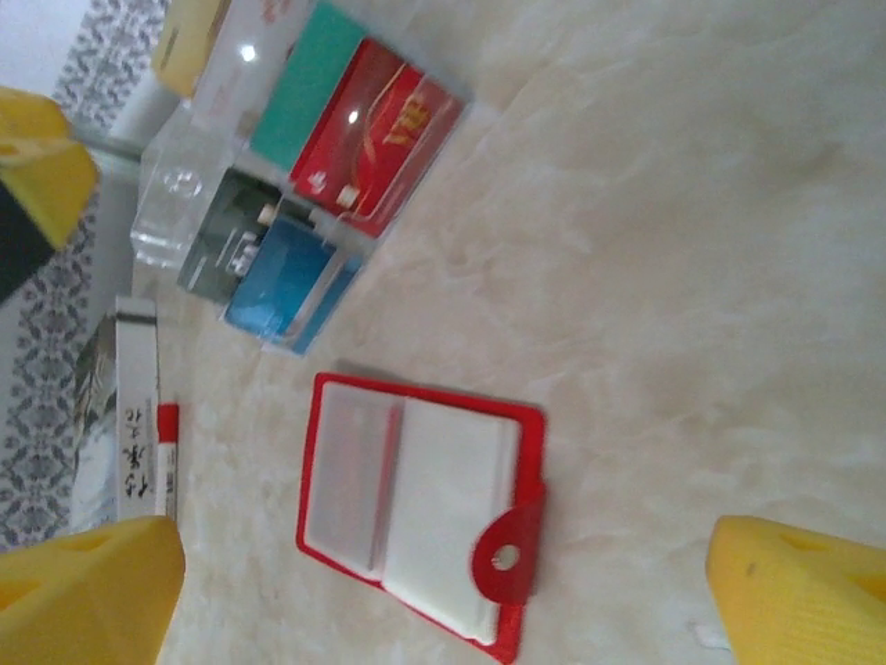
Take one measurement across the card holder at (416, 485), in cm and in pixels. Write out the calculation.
Physical size ≈ 10.4 cm
Edges: (404, 605), (438, 388)
Apparent size = √((438 − 404)² + (605 − 388)²) = 220 px
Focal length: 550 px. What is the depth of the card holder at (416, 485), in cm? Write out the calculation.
Depth = focal length × physical size ÷ apparent size = 550 × 10.4 ÷ 220 = 26.0 cm
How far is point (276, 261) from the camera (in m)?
0.323
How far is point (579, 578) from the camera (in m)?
0.207
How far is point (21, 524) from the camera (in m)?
0.616
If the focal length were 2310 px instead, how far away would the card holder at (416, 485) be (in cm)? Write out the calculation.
Depth = focal length × physical size ÷ apparent size = 2310 × 10.4 ÷ 220 = 109.2 cm
